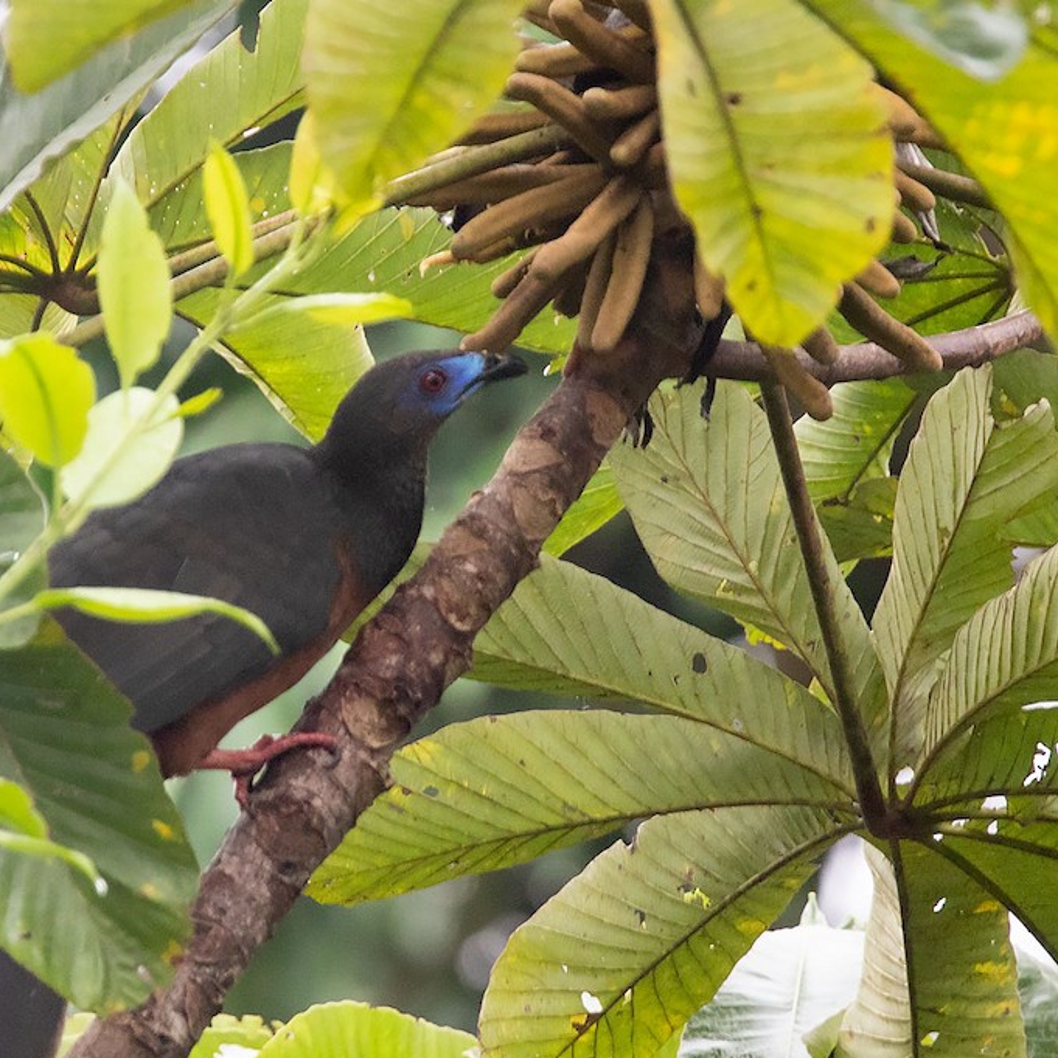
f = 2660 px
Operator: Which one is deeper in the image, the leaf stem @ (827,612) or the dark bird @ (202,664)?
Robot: The dark bird.
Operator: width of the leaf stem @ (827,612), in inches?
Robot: 0.4 in.
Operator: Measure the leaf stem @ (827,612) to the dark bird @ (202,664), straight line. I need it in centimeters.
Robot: 40.8 cm.
